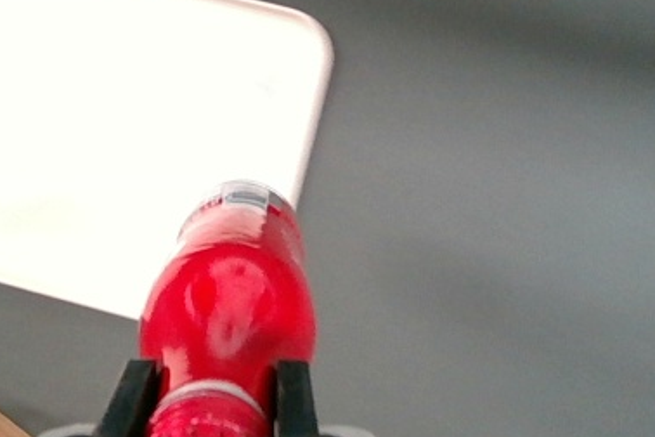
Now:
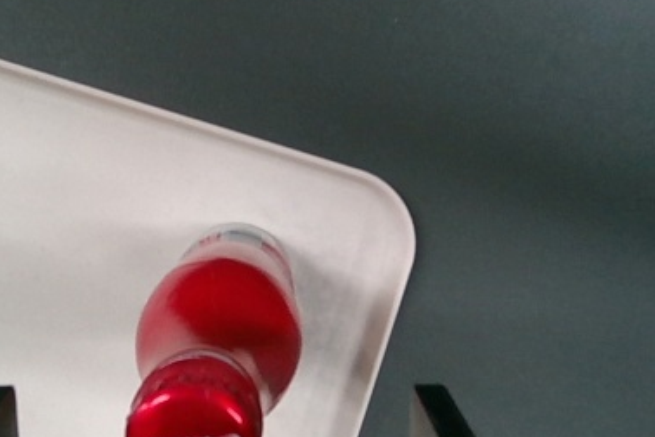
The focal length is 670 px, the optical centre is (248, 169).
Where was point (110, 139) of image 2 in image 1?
[145, 9]
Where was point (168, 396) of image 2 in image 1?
moved
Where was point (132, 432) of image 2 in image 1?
moved
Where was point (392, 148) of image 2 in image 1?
[318, 3]
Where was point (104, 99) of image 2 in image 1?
out of view
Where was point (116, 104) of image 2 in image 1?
out of view
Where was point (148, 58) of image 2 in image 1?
out of view
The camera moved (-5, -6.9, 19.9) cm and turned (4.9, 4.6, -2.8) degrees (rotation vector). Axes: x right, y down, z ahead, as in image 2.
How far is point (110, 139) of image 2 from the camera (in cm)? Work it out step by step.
In image 1: (145, 9)
Lens distortion: small
Without the rotation = (145, 9) rotated by (-4.9, -4.6, 2.8) degrees = (98, 60)
Disparity in y = 60 - 139 = -79 px
Pixels from centre = 60 - 169 = -109 px
Depth = (focal length * move down - pixels from centre * move ahead) / disparity = (670 * (-6.9) - (-109) * 19.9) / (-79) = (-4623 - (-2169.1)) / (-79) = -2453.9 / (-79) = 31.1 cm
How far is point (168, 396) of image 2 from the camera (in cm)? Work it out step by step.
In image 1: it moved, so can't triangulate
Estimated depth ≈ 13.8 cm
